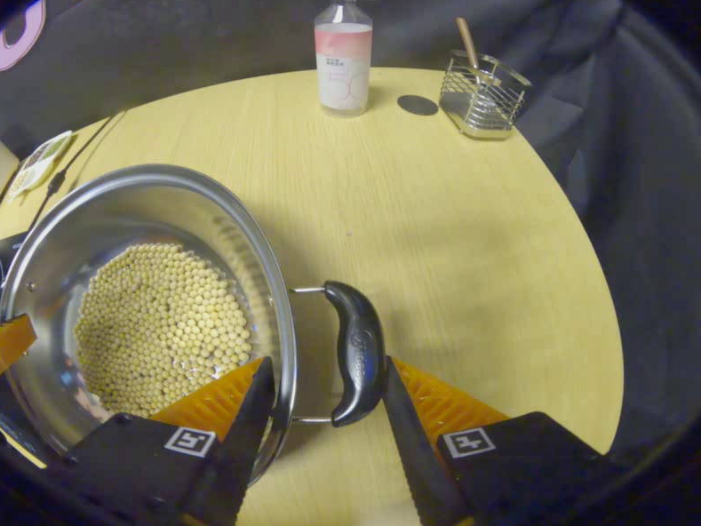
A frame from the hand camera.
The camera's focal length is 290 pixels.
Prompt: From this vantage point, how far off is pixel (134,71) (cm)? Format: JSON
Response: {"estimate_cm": 25.4}

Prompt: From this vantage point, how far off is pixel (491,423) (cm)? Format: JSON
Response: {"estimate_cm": 7.8}

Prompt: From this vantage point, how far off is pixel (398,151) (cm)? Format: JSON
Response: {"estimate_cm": 27.1}

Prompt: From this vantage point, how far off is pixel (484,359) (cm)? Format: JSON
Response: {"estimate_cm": 18.3}

